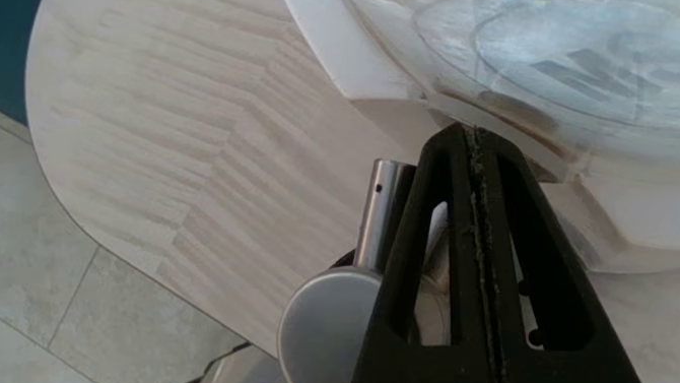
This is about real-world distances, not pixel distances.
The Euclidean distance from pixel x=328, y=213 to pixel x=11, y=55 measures 65 cm.
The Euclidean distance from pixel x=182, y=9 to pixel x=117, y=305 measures 96 cm.
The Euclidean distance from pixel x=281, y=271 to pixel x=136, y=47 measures 18 cm.
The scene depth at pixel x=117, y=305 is 128 cm.
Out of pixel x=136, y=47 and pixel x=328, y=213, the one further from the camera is pixel x=136, y=47.
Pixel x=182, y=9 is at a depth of 43 cm.
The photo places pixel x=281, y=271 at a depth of 38 cm.
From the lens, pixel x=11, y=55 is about 86 cm away.
